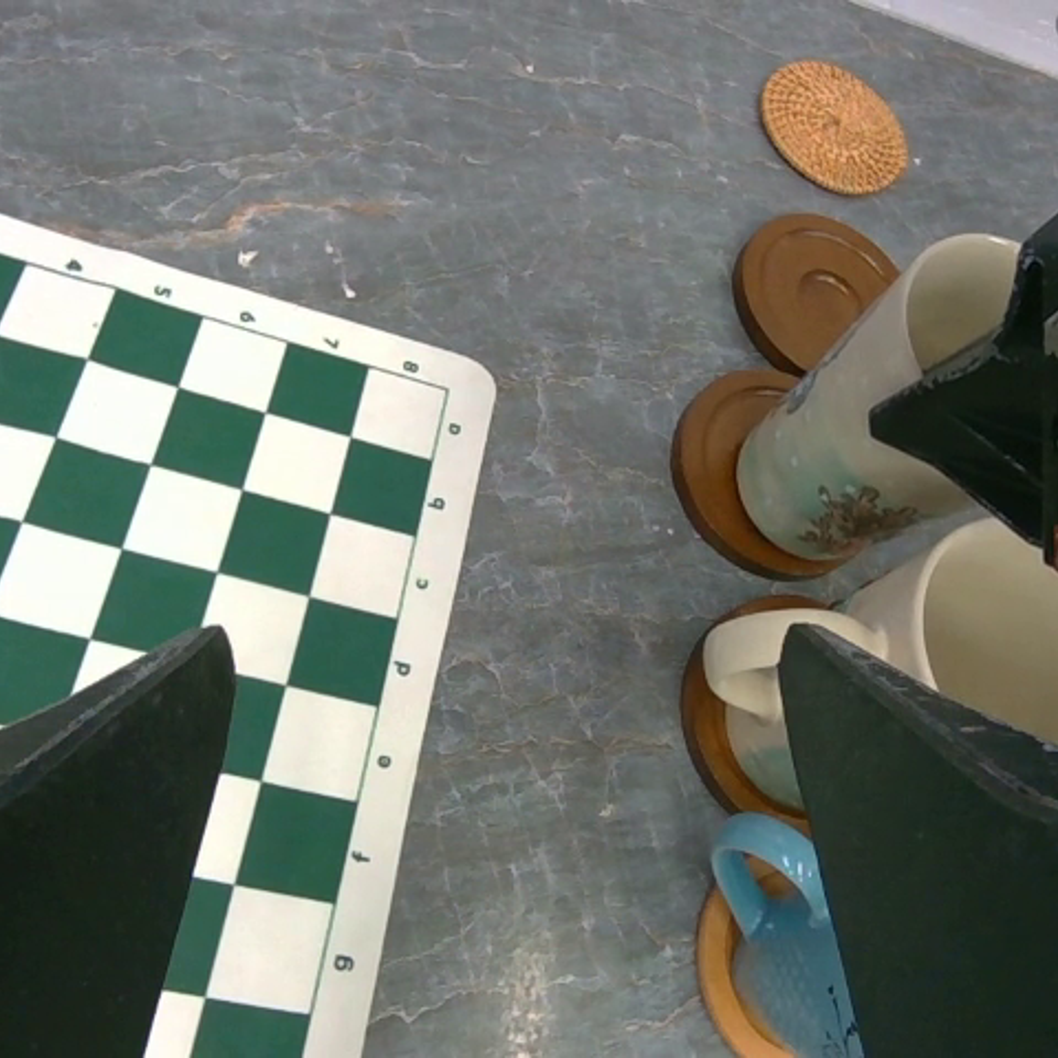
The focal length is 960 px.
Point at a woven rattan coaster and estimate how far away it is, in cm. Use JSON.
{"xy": [829, 122], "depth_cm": 57.3}
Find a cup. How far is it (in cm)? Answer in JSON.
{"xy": [836, 490], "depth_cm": 39.1}
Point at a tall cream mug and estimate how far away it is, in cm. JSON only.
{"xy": [1019, 638], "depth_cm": 34.2}
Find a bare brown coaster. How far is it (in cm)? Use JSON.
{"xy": [816, 274], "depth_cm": 52.2}
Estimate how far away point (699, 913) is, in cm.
38.6
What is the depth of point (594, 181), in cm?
50.7
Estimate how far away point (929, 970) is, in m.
0.097
